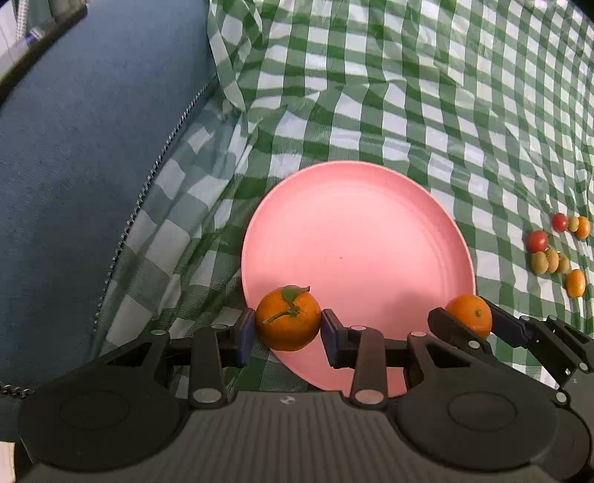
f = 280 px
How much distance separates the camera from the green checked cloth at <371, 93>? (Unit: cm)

31.8

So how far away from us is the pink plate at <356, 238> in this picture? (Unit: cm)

22.9

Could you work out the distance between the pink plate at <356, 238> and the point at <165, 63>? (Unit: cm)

22.1

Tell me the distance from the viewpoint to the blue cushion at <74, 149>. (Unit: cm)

11.5

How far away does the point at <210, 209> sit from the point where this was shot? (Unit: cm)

20.6

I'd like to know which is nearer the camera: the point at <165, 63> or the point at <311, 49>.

point at <165, 63>

